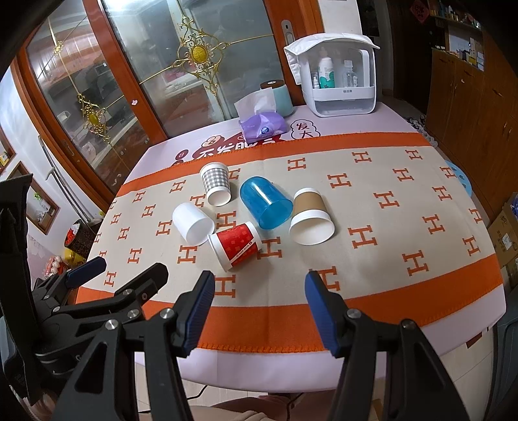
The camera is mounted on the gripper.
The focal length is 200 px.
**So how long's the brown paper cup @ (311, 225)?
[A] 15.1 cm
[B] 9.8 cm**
[B] 9.8 cm

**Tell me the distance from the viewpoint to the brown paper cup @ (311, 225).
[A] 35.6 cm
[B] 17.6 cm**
[A] 35.6 cm

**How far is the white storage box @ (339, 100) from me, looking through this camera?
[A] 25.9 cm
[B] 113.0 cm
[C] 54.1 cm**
[C] 54.1 cm

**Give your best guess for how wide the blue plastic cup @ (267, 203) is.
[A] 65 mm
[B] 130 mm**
[A] 65 mm

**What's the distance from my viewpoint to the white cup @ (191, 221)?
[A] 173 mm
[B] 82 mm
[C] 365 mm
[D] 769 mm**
[C] 365 mm

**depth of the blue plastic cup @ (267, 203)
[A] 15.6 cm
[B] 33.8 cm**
[B] 33.8 cm

